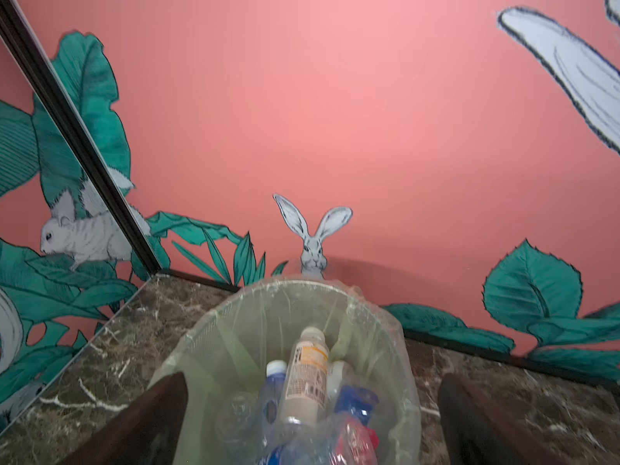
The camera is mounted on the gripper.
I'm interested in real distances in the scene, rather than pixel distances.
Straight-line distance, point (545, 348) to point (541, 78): 50.1 cm.
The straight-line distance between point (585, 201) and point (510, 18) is 25.9 cm.
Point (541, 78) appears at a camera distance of 32.1 cm.
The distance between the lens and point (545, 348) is 53.6 cm.
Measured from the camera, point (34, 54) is 50.4 cm away.
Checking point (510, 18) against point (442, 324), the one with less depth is point (510, 18).
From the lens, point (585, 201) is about 37.3 cm away.
